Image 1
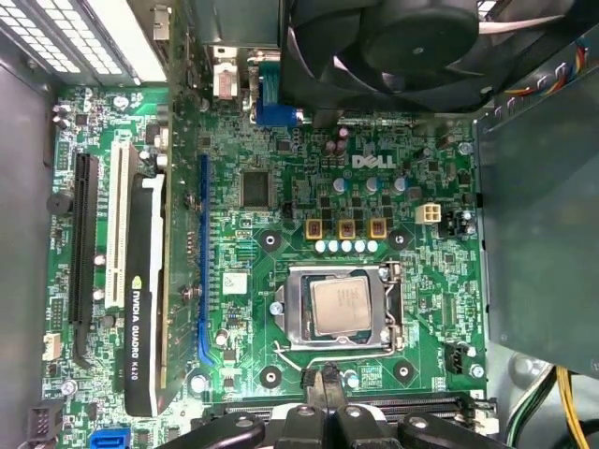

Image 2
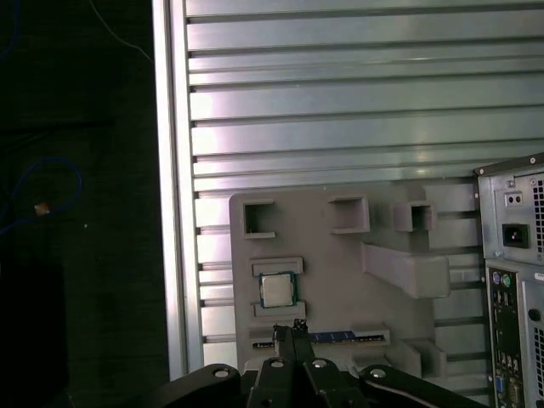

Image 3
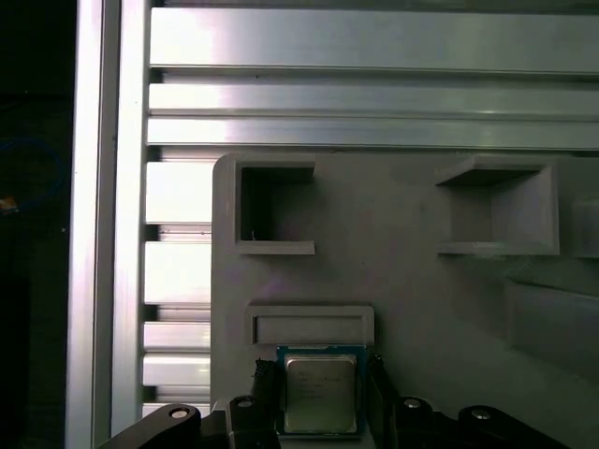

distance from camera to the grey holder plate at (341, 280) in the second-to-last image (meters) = 0.368
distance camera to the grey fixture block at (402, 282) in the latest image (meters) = 0.179
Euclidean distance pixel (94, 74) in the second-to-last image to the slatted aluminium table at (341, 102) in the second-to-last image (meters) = 1.192
